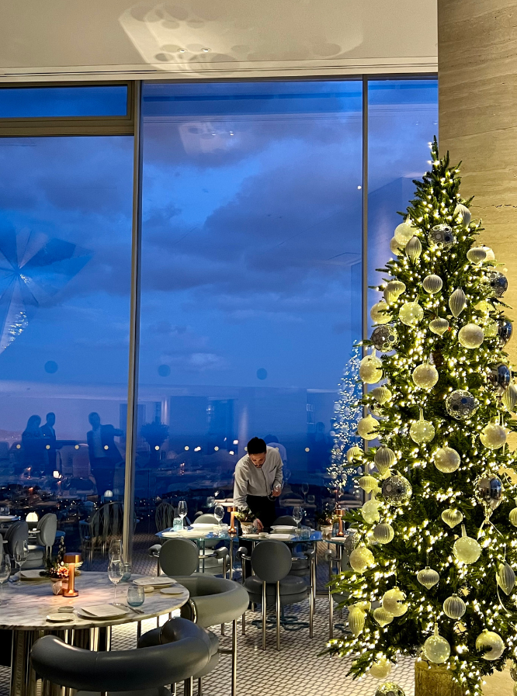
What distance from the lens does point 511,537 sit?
2.41 m

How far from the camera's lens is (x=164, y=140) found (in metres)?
7.17

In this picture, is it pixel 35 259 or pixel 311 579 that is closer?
pixel 311 579

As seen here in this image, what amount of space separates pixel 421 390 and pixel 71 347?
5167 millimetres

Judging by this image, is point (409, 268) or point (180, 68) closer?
point (409, 268)

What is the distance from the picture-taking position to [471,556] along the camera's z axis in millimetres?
2276

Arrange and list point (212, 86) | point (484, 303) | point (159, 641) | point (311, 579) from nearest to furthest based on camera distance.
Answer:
point (484, 303) < point (159, 641) < point (311, 579) < point (212, 86)

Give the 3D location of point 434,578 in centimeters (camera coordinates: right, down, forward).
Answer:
(58, 76, 234)

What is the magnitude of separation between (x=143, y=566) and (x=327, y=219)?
3.85 metres

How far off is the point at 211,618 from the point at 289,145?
4.85 metres

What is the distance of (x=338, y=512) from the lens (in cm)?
670

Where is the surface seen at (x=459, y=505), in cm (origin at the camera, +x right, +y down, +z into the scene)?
(69, 54, 243)

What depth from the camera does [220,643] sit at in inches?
223

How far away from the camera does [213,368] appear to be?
702 centimetres

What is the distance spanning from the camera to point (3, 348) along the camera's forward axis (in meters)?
7.19

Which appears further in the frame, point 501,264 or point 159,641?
point 159,641

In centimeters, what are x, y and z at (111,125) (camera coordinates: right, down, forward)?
(-150, -227, 716)

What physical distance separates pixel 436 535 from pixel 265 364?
4.60 metres

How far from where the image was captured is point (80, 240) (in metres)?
7.18

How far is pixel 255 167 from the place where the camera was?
7.12 m

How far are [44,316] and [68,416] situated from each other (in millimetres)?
1039

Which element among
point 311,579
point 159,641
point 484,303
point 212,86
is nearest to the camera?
point 484,303

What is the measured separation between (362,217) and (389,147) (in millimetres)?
740
